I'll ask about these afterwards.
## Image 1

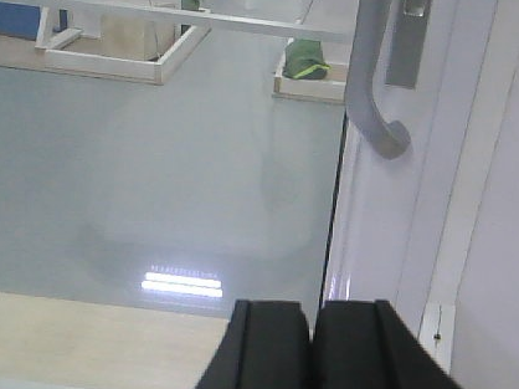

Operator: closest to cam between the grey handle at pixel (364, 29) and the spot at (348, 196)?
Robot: The grey handle at pixel (364, 29)
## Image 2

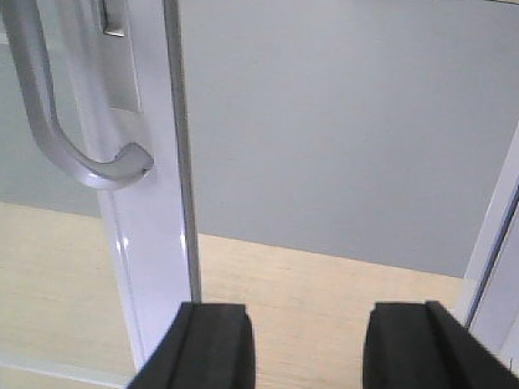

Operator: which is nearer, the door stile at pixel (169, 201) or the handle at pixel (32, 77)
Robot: The handle
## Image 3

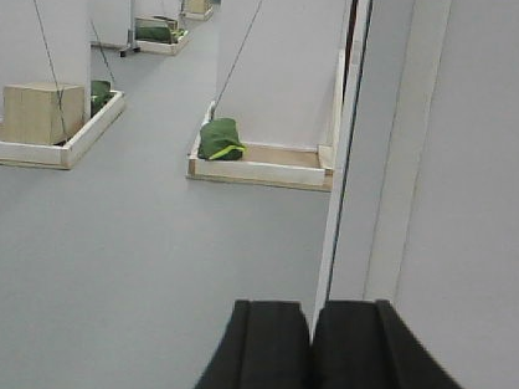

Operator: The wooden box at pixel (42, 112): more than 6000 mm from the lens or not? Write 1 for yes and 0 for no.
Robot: 0
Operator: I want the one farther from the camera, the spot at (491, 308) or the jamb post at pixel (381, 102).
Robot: The spot at (491, 308)
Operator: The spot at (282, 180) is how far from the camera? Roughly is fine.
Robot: 2776 mm
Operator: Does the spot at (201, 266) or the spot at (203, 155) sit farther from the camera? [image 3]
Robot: The spot at (203, 155)
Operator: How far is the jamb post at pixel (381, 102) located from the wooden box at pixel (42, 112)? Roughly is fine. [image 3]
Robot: 2522 mm
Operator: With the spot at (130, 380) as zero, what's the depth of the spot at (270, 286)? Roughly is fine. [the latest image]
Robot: 446 mm
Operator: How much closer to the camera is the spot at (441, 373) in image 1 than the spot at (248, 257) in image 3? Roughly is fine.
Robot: 2006 mm
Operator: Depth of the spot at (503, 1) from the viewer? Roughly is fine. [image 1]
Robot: 477 mm
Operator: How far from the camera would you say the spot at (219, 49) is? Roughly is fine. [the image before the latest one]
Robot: 2101 mm
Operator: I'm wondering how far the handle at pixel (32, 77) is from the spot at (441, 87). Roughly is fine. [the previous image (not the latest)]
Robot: 1698 mm
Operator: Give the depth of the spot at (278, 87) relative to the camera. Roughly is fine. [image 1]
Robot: 538 mm
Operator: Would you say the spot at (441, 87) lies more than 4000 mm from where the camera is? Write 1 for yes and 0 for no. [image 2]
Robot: 0
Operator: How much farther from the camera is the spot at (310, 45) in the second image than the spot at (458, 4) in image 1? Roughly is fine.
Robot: 1644 mm
